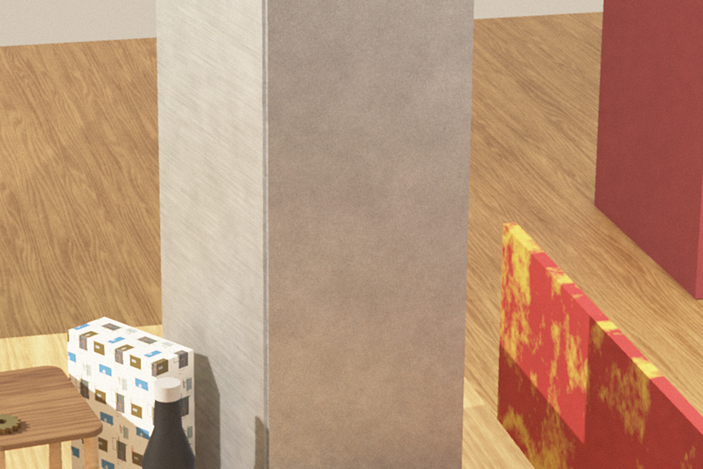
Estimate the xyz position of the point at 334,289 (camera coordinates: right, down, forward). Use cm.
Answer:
(-1.9, 6.1, 264.7)

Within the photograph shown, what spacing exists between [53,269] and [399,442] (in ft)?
9.151

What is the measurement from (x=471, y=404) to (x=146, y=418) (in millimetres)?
550

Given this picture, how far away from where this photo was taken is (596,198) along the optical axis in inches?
230.57

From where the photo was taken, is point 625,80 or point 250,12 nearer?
point 250,12

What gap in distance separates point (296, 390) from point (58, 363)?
28.05 inches

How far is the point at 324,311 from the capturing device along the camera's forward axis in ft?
8.694

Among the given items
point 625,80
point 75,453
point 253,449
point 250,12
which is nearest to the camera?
point 250,12

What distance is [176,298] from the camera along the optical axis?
2.875 m

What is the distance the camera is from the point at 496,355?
497.5 centimetres

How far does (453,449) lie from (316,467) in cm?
17.6

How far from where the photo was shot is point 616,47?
18.494 ft

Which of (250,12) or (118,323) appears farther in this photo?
(118,323)

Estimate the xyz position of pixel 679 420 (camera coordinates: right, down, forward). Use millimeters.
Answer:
(398, 225, 2891)

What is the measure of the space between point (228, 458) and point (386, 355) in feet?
0.776

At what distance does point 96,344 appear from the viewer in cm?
282.1

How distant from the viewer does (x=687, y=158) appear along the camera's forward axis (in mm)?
5258

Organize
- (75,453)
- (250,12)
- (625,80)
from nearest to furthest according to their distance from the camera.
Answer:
1. (250,12)
2. (75,453)
3. (625,80)

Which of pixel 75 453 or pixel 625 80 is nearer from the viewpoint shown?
pixel 75 453

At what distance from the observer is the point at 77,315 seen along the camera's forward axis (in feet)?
16.957

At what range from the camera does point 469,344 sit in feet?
16.515

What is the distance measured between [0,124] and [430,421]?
12.812 ft

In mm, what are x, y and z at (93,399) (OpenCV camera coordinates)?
(-308, 197, 2851)
